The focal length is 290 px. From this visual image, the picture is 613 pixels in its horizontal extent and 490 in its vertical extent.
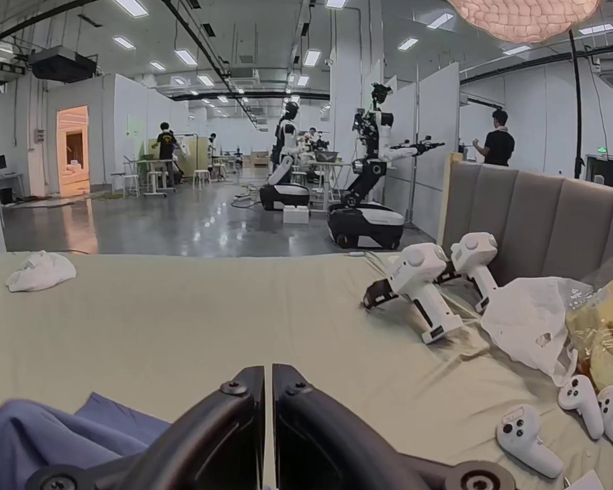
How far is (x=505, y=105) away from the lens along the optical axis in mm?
6292

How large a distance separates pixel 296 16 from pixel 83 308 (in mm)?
7346

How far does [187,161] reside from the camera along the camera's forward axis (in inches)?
247.76

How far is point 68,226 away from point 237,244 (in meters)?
2.708

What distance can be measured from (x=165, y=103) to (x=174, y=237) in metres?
5.187

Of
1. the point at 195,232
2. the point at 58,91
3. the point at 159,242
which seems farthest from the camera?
the point at 58,91

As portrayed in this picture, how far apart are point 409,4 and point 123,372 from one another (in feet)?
25.519

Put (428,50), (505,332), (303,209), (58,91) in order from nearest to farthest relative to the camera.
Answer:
(505,332), (303,209), (58,91), (428,50)

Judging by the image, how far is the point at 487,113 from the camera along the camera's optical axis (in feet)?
22.503

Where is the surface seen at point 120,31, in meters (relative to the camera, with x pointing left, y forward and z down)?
(4.329, 4.786, -5.205)

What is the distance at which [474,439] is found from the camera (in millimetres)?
314

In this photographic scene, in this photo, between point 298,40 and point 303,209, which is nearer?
point 303,209

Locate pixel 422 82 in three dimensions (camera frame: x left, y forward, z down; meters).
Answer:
(-1.368, 2.856, -1.822)

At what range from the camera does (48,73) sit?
13.284ft

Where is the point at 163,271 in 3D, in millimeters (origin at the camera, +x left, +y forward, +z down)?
(430, 812, 82)

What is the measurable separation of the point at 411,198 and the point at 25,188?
793.4cm

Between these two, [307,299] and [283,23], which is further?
[283,23]

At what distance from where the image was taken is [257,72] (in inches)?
265.59

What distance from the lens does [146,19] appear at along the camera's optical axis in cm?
461.8

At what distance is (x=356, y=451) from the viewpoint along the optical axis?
0.191 ft

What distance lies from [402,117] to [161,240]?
10.807 ft

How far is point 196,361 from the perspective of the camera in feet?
1.500
